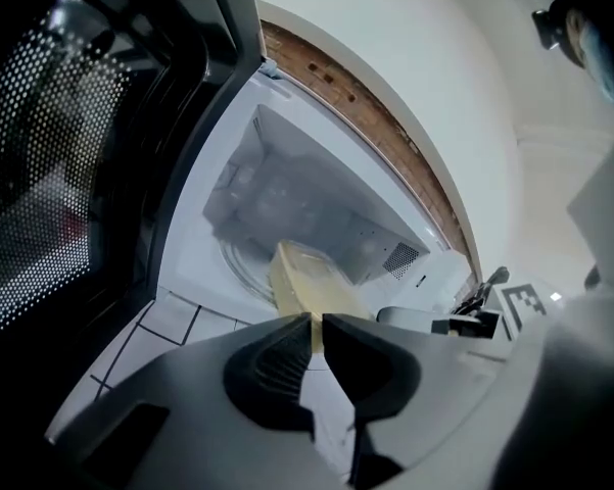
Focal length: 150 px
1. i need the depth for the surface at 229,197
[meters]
0.302 meters
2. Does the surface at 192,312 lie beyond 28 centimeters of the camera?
No
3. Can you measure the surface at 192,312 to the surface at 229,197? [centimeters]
23.7 centimeters
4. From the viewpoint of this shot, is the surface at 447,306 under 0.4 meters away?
Yes
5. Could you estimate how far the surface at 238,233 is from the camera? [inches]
11.4 inches
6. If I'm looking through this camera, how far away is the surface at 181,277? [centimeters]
13.5 centimeters
